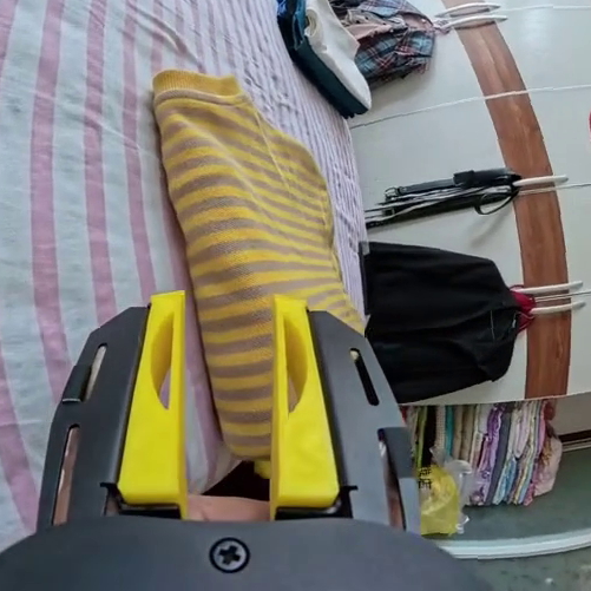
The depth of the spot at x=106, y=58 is 19.4 centimeters.
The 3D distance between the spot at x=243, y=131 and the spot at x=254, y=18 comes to 43.1 centimeters.
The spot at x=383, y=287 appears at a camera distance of 158.8 centimeters.
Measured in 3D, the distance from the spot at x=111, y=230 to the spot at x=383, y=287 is 149.7 centimeters.
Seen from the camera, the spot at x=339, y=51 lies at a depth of 84.0 centimeters.
